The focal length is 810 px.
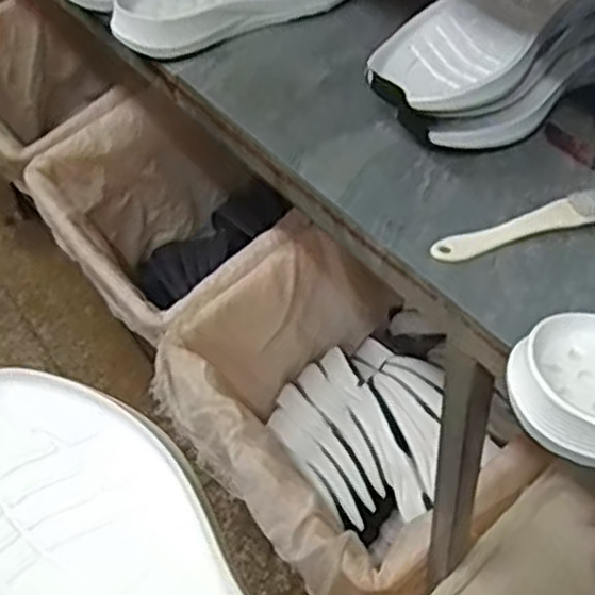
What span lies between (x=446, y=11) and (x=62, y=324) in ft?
4.550

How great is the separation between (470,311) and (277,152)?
0.747 feet

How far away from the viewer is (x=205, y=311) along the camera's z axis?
1130 millimetres

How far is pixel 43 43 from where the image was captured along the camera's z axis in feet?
5.770

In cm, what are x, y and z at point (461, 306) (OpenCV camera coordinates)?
(11.4, 0.6, 55.4)

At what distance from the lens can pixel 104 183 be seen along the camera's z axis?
1.454m

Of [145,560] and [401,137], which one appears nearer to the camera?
[145,560]

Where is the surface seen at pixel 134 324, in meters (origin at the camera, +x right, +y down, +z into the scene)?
(-0.231, 0.038, 1.163)

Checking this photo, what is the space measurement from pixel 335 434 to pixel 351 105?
2.008ft

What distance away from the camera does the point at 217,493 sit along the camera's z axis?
4.964ft

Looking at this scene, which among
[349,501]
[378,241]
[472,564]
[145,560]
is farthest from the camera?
[349,501]

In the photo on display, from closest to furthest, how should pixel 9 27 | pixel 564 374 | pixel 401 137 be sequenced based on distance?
1. pixel 564 374
2. pixel 401 137
3. pixel 9 27

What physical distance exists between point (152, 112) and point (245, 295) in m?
0.456

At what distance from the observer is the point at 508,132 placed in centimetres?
65.2

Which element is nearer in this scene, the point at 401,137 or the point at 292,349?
the point at 401,137

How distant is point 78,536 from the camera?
1.228ft

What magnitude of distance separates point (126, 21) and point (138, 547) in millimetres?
561

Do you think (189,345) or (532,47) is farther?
(189,345)

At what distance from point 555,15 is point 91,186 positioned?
38.83 inches

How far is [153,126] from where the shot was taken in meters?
1.446

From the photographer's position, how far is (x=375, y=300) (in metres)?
1.342

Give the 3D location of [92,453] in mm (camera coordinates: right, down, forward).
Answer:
(-98, 75, 389)

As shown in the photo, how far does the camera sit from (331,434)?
3.945 ft
